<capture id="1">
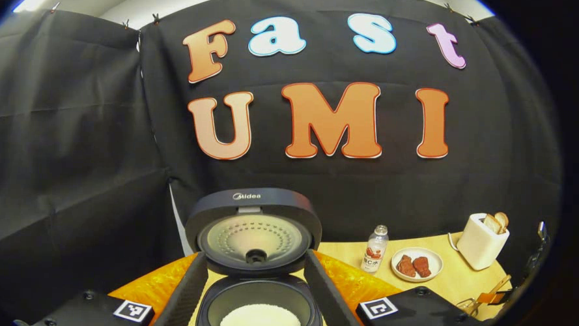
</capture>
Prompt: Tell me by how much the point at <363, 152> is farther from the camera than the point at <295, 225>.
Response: by 43.8 cm

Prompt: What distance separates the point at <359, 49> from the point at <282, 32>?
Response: Around 33.1 cm, point to point.

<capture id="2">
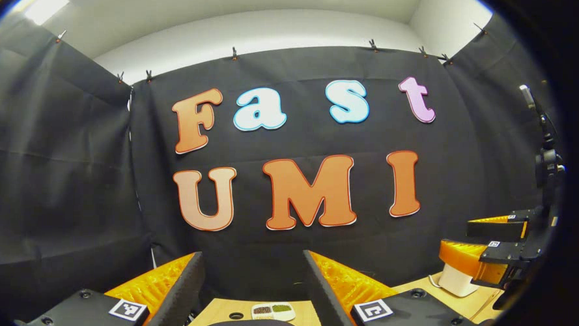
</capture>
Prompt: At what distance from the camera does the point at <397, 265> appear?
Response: That's 70.5 cm.

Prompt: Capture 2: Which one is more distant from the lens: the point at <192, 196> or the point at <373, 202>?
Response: The point at <192, 196>, it's more distant.

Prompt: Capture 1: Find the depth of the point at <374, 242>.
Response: The point at <374, 242> sits about 54.7 cm away.

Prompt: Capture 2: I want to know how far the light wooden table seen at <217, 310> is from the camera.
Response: Close to 62.1 cm.

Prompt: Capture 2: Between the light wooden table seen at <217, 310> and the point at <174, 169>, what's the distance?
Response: Close to 81.3 cm.

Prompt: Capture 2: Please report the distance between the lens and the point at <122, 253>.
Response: Roughly 64.7 cm.

